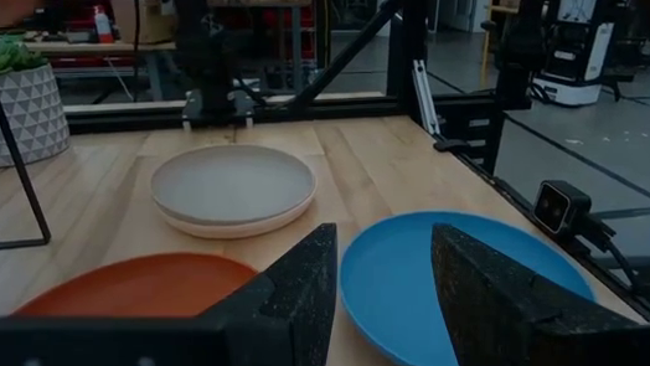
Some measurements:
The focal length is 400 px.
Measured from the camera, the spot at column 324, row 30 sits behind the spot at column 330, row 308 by 136.0 inches.
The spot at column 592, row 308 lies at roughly 2.4 inches from the camera.
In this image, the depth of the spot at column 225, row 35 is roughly 26.7 inches.
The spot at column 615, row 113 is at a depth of 138.4 inches.
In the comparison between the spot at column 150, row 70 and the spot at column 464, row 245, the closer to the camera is the spot at column 464, row 245.
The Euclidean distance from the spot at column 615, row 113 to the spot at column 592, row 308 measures 173.7 inches.
